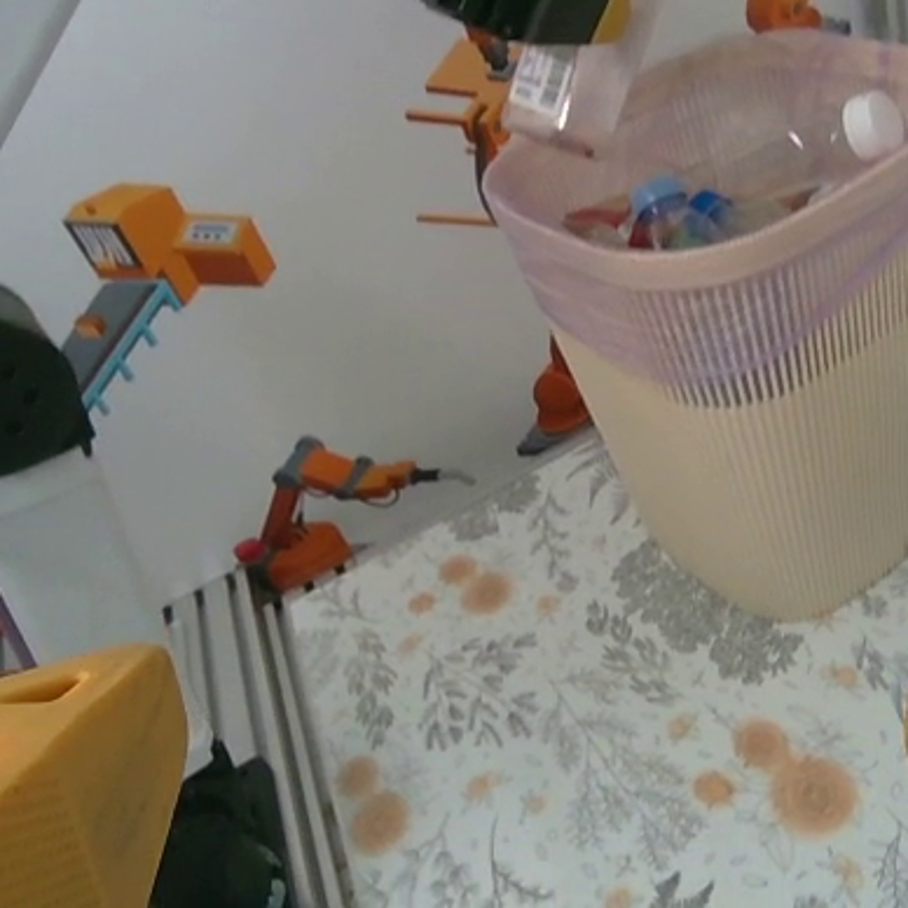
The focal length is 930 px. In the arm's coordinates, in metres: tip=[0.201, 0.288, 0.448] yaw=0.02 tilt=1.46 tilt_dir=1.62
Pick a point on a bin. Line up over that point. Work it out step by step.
Bin: at (768, 377)
Going straight down, the gripper lands: below the picture
Error right in the picture ≈ 0.058 m
Error up in the picture ≈ 0.324 m
Picture right, in the arm's axes = (cos(yaw), sin(yaw)) = (cos(0.02), sin(0.02)) = (1.000, 0.020)
Picture up, in the arm's axes = (-sin(yaw), cos(yaw)) = (-0.020, 1.000)
Move = error right × picture right + error up × picture up = 0.058 × (1.000, 0.020) + 0.324 × (-0.020, 1.000) = (0.052, 0.325) m
New position = tip + move = (0.201, 0.288) + (0.052, 0.325) = (0.253, 0.613) m
Distance to move = √(0.052² + 0.325²) = 0.329 m
Lined up already (within 0.02 m)? 0.329 ≥ 0.02, so no
